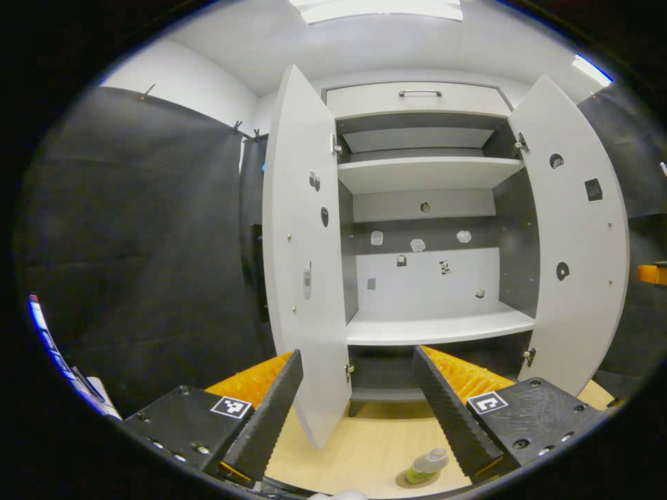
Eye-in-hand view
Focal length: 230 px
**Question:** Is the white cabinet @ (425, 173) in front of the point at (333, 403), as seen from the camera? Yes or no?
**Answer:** No

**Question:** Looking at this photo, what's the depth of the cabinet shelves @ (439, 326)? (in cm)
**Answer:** 45.6 cm

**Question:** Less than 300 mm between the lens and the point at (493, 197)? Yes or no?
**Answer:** No

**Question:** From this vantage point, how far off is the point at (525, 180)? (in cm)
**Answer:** 35.4 cm

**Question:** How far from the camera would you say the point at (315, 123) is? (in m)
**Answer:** 0.342 m

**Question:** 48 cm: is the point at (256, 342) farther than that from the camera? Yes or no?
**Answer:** Yes

